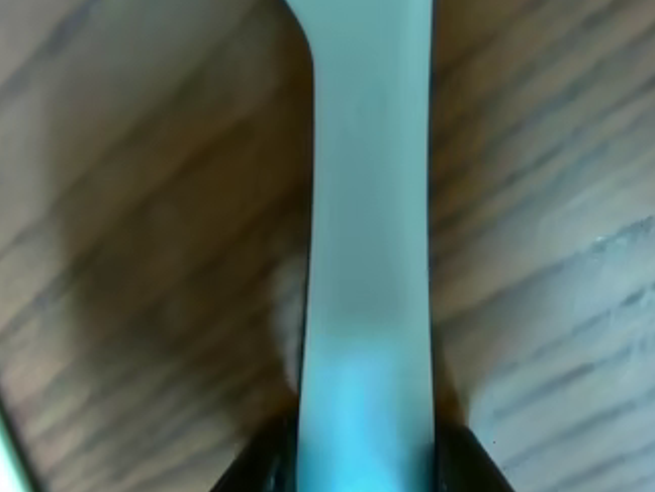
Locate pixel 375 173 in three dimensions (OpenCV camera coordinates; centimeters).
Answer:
(0.6, -0.8, 7.6)

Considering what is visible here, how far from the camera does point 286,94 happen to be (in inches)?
2.87

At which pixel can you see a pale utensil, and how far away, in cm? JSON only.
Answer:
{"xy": [368, 165], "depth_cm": 7.5}

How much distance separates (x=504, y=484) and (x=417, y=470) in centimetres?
2.1

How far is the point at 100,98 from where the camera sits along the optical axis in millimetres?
75

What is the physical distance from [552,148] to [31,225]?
6.4cm

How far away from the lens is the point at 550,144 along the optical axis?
74 mm

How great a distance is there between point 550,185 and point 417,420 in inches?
1.44

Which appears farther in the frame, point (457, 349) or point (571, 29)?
point (457, 349)

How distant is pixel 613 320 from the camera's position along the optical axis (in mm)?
86

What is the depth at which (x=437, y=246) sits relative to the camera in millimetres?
82

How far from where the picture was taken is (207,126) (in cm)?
7.5

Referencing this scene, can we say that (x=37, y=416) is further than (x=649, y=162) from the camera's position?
Yes

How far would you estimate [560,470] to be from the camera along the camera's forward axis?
99mm

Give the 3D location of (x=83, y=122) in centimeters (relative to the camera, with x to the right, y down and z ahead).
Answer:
(-2.8, -1.4, 7.6)

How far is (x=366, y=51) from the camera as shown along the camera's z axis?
70mm

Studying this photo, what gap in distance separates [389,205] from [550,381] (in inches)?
1.42

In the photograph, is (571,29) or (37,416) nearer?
(571,29)
